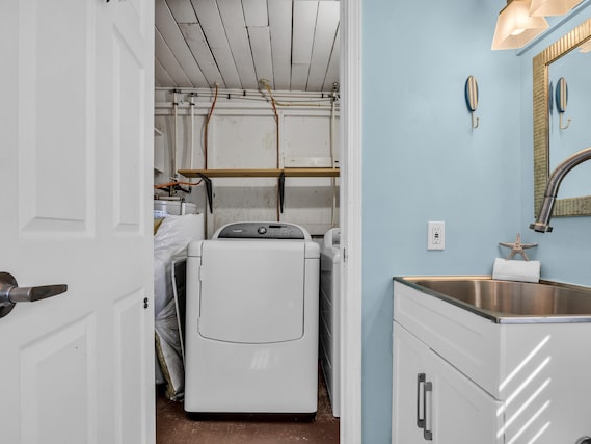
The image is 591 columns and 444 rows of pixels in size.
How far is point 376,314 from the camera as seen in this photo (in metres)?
1.32

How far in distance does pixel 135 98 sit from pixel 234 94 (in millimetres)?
2102

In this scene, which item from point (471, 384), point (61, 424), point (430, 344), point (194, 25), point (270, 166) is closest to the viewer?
point (61, 424)

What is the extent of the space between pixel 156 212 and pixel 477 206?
1.90 meters

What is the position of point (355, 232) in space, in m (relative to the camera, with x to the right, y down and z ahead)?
(0.22, 0.04, 1.31)

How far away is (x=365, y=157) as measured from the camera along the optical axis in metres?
1.32

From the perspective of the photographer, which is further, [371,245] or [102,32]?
[371,245]

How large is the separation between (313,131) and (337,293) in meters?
1.77

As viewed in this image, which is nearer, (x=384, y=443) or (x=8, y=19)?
(x=8, y=19)

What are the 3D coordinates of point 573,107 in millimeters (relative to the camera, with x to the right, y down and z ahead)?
(917, -377, 1157)

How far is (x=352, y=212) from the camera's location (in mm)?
1306

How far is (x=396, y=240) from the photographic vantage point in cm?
132

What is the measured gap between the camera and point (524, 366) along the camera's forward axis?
0.75m

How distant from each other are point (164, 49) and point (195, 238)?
1355 mm

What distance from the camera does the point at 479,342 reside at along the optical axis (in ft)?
2.70

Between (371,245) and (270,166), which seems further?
(270,166)

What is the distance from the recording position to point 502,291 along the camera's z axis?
128 cm

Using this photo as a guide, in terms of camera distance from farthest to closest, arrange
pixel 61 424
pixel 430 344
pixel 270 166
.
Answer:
pixel 270 166 → pixel 430 344 → pixel 61 424

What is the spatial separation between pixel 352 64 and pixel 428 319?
0.94m

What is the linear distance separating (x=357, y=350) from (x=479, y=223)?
674 mm

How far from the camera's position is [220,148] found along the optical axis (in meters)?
3.09

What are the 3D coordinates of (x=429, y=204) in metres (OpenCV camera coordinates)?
(0.51, -0.07, 1.34)

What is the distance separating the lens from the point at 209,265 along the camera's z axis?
1832 millimetres
